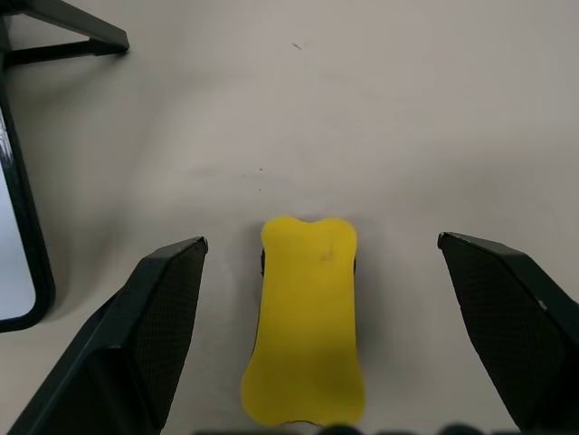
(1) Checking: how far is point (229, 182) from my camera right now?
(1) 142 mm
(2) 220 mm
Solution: 1
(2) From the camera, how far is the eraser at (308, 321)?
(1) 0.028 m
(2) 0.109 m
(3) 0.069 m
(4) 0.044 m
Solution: 2
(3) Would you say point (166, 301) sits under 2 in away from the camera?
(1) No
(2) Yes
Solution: 1
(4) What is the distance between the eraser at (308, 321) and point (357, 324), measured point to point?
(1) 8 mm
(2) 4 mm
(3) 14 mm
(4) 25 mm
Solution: 4
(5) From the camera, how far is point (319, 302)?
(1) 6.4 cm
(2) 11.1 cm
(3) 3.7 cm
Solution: 2
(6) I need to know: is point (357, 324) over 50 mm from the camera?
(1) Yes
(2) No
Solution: 1
